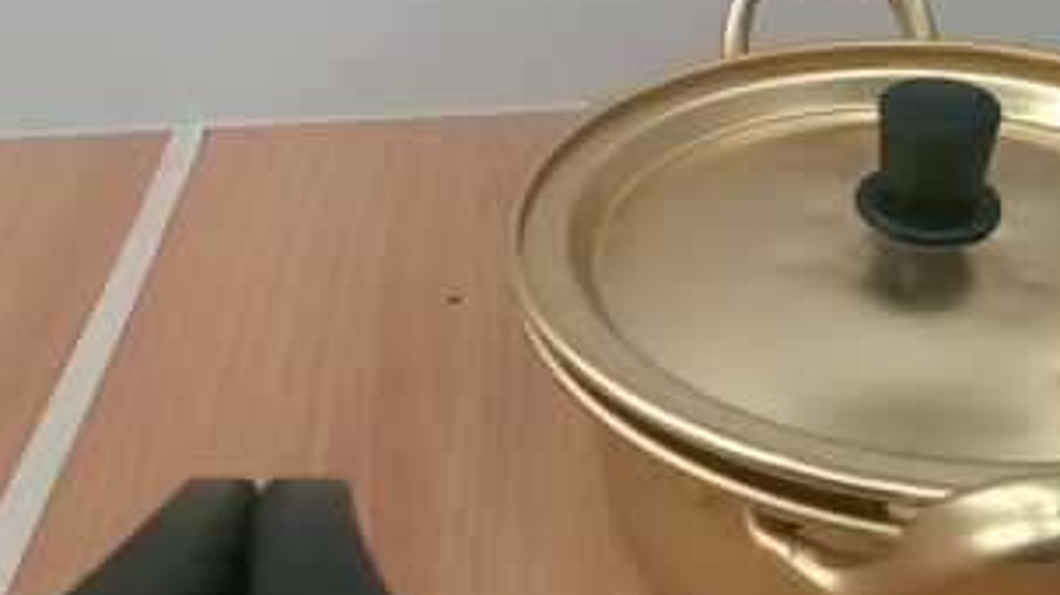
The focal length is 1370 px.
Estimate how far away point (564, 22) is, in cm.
47.7
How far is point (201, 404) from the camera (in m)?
0.367
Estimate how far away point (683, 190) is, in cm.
30.5
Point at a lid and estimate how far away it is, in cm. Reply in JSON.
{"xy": [1033, 260], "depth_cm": 25.9}
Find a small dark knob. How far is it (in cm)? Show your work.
Position in the image: (932, 197)
Endpoints: (927, 78), (927, 243)
Apparent span = 243 - 78 = 165 px
Physical span: about 3.3 cm
Distance = focal length * physical span / apparent span = 1370 * 3.3 / 165 = 27.4 cm
